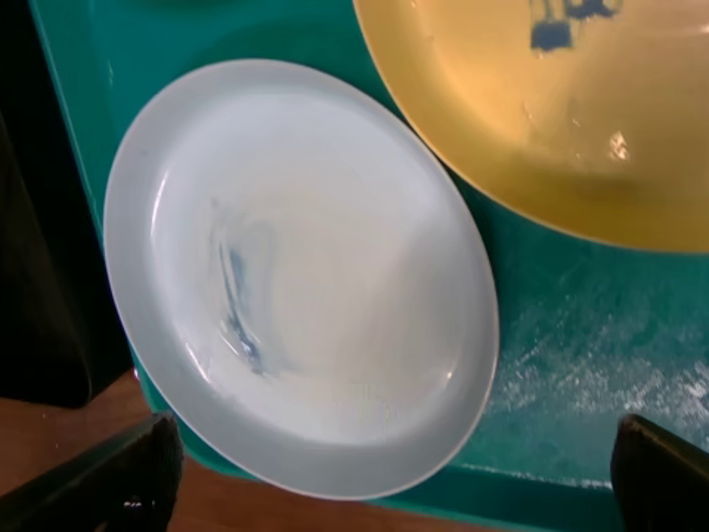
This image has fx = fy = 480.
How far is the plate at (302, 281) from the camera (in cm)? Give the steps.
Real size ≈ 18.4 cm
Opposite edges: (170, 84), (430, 474)
Size in the image = √((430 - 170)² + (474 - 84)²) = 469 px
Depth = focal length · real size / size in the image = 480 · 18.4 / 469 = 18.8 cm
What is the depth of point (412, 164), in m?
0.175
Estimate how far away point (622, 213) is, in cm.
14.3
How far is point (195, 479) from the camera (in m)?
0.284
